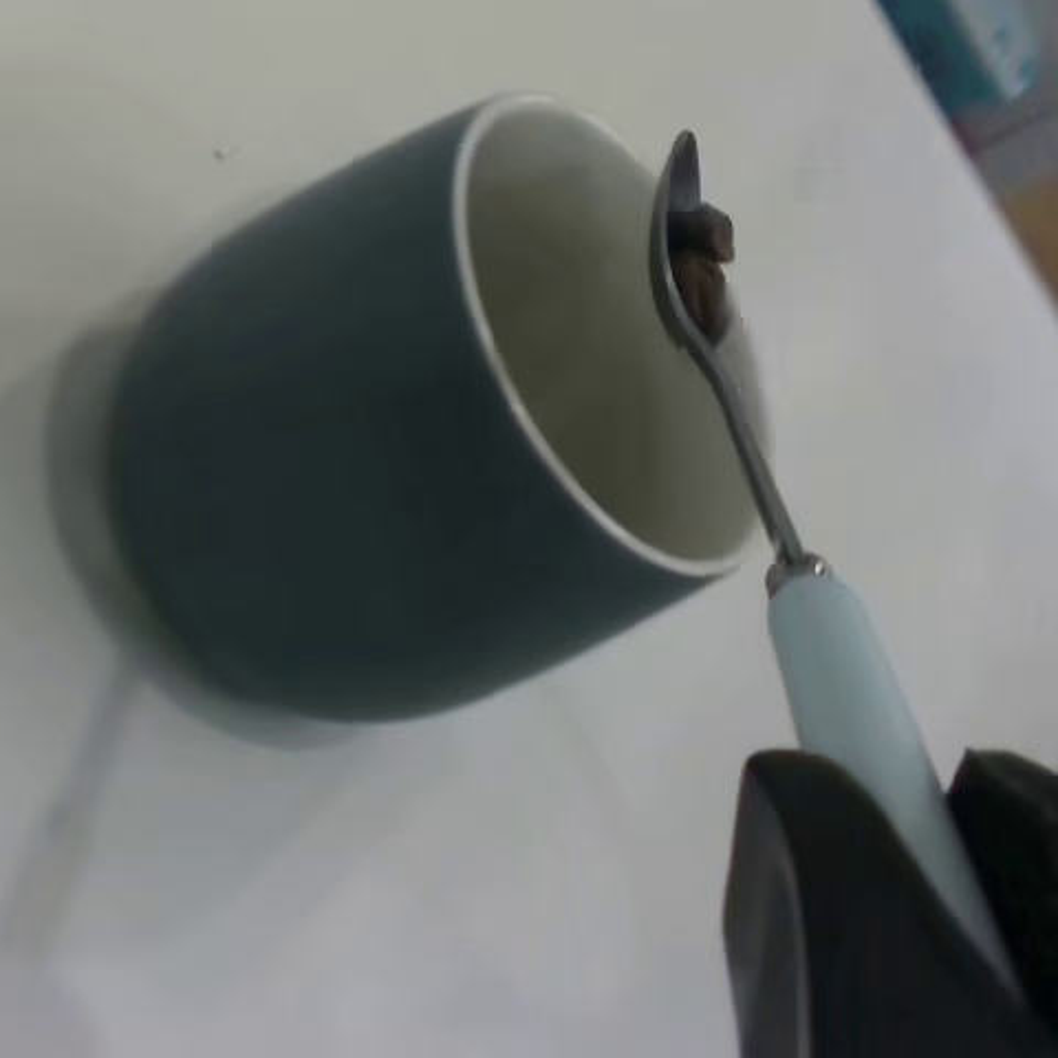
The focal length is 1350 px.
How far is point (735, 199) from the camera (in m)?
0.470
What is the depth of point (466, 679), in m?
0.213
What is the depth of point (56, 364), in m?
0.238
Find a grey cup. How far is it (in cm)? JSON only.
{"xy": [333, 488], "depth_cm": 19.1}
